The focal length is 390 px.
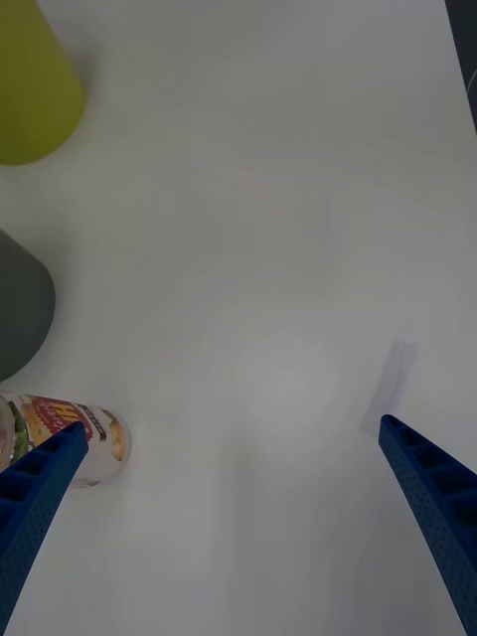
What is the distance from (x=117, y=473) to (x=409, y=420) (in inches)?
9.83

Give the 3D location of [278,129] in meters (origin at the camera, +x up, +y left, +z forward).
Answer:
(0.197, -0.043, 0.403)

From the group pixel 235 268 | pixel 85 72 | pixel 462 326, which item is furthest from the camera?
pixel 85 72

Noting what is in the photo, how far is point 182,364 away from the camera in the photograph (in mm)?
357

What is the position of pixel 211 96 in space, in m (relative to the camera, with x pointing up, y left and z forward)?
(0.250, 0.029, 0.435)

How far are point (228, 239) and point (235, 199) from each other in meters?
0.045

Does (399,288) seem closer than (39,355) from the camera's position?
Yes

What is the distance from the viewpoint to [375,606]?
0.909ft

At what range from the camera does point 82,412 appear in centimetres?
30.9

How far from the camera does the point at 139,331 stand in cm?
37.6

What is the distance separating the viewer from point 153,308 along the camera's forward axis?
0.379m

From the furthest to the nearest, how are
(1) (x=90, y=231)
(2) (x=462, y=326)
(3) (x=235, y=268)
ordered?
(1) (x=90, y=231) → (3) (x=235, y=268) → (2) (x=462, y=326)

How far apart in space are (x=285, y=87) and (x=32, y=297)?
33.9 centimetres

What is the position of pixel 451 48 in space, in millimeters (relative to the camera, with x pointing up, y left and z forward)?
(267, -211, 380)

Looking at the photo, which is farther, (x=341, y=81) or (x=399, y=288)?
(x=341, y=81)

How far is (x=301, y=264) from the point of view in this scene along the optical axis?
0.358 meters

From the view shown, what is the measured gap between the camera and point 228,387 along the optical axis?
0.343 meters

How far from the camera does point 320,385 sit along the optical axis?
326 mm

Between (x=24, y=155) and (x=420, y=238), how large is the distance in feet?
1.461

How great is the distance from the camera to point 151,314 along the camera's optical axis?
378 mm

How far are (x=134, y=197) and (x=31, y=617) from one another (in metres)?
0.399

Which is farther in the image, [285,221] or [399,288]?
[285,221]

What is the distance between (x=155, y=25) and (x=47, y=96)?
0.175 metres
